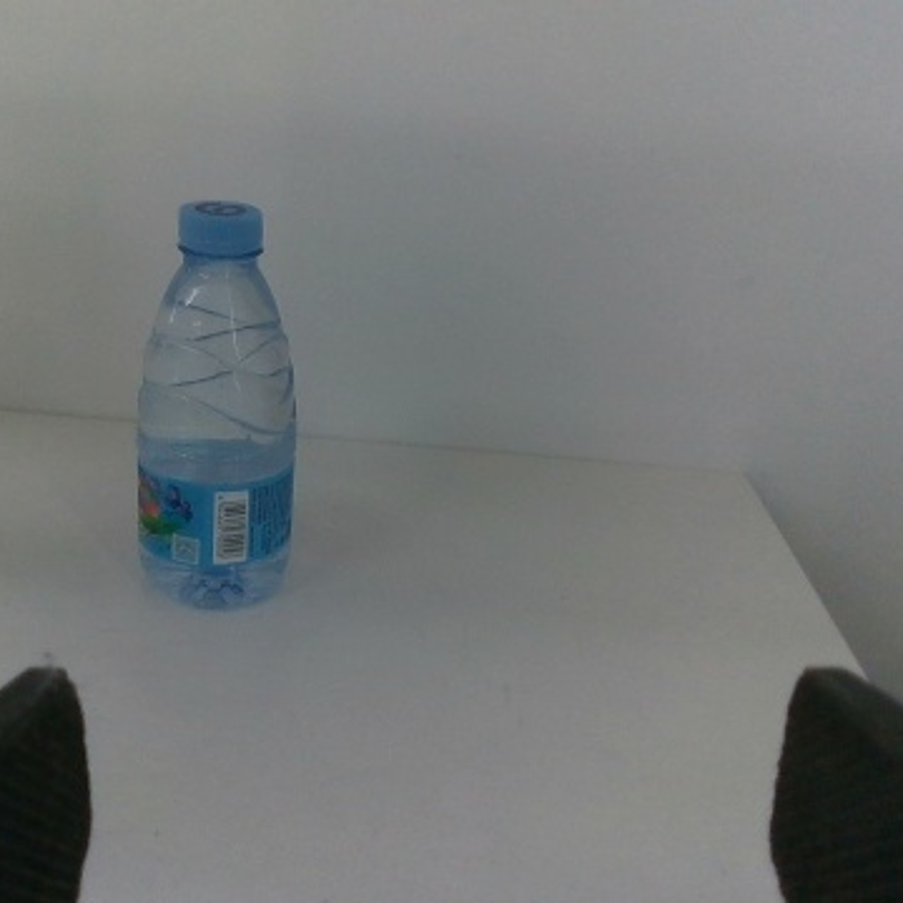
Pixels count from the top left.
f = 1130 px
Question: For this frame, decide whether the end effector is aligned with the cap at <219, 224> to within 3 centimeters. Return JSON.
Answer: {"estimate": false}

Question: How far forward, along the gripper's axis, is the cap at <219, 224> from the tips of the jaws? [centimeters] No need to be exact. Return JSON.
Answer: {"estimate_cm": 33}

